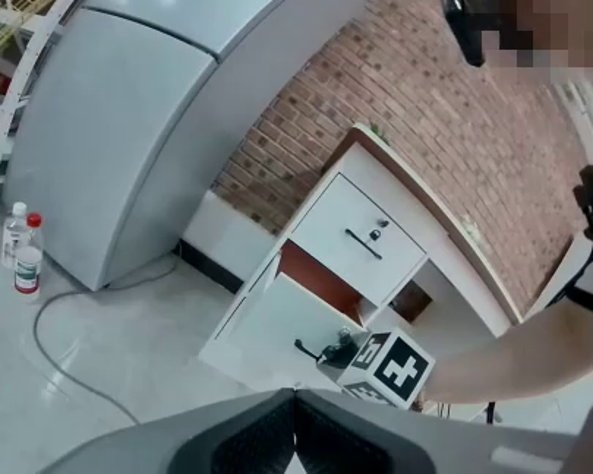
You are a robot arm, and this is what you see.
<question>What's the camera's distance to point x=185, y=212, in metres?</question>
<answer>0.87</answer>
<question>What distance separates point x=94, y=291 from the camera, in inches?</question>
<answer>20</answer>
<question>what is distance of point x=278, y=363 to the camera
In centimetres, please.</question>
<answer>36</answer>
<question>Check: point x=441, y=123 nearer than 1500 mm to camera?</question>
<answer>Yes.</answer>
